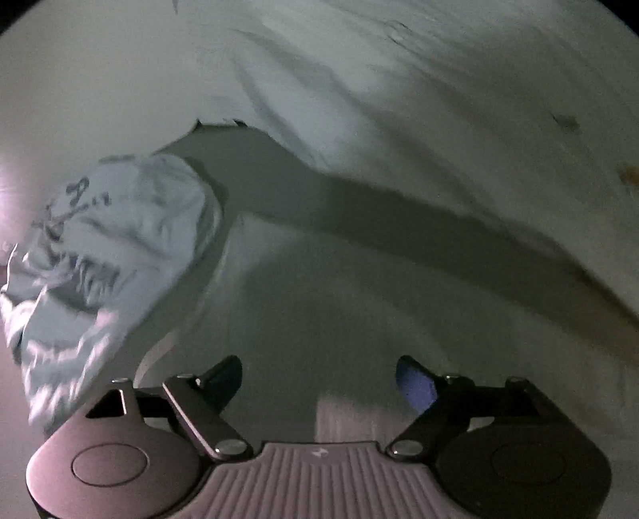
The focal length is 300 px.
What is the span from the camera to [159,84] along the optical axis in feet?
1.060

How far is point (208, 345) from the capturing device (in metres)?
0.210

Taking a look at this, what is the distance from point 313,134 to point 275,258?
172mm

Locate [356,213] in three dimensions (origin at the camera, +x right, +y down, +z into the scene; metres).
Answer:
(0.035, -0.075, 0.301)

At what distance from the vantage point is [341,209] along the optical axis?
0.303m

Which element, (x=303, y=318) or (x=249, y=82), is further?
(x=249, y=82)

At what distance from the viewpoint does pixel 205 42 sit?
0.302 metres

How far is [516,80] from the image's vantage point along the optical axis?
18.0 cm

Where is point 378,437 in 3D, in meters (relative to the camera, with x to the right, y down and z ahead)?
(0.037, 0.101, 0.177)

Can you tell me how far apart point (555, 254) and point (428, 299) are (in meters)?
0.191

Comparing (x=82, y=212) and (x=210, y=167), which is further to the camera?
(x=210, y=167)

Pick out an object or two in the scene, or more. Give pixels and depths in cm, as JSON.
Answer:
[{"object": "white garment", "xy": [419, 104], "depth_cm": 25.1}]

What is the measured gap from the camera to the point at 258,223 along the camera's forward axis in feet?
0.934

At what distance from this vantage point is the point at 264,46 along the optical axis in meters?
0.273

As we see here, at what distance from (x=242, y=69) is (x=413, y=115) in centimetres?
23.6

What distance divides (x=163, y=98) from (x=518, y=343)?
55.6cm

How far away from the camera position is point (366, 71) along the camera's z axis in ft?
0.824

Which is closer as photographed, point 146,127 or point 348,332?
point 348,332
